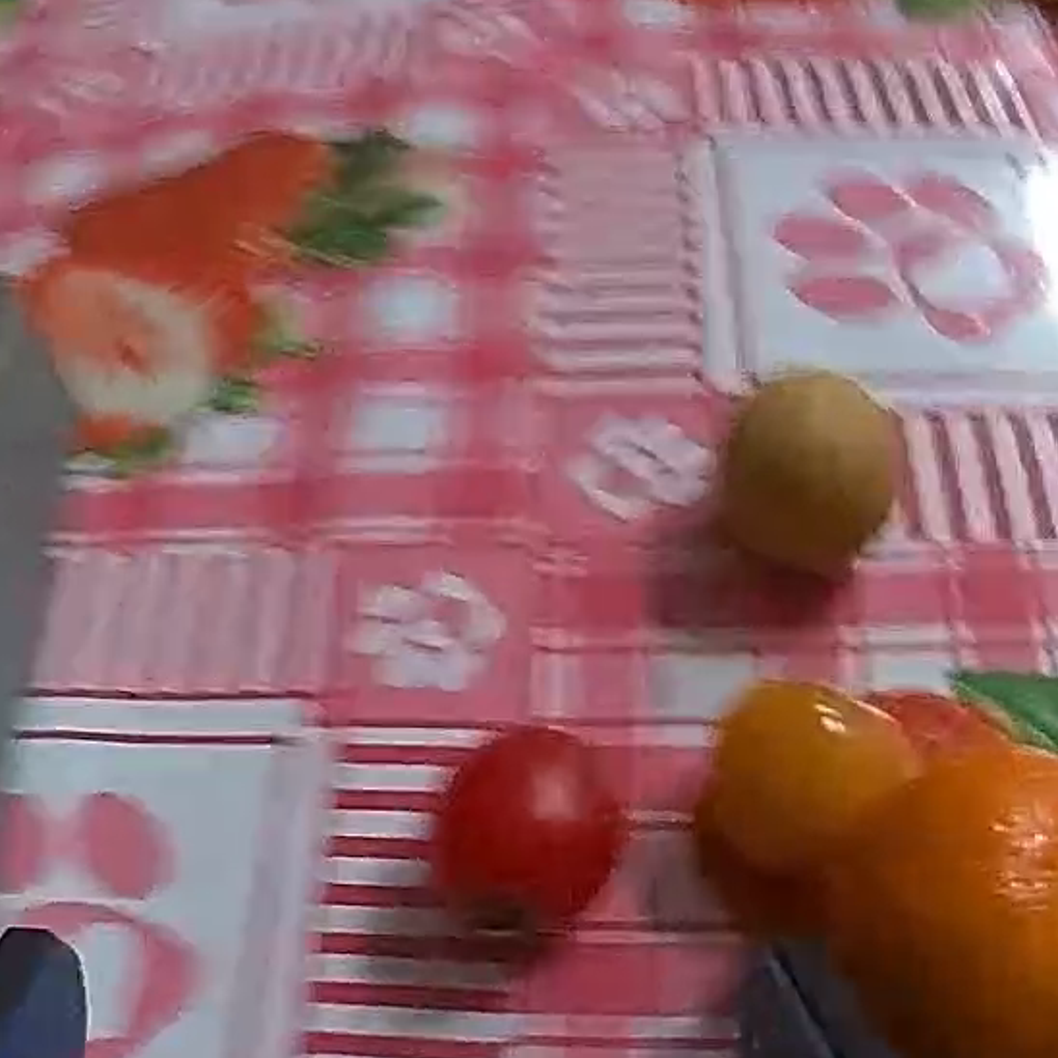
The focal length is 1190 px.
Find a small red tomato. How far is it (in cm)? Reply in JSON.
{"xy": [528, 838], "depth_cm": 12.7}
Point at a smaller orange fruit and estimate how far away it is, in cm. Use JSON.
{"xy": [806, 761], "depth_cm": 12.5}
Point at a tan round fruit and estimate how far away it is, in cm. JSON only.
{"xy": [806, 481], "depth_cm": 14.3}
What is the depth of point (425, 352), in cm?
19.1
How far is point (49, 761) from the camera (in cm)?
16.5
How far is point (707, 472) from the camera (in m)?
0.169
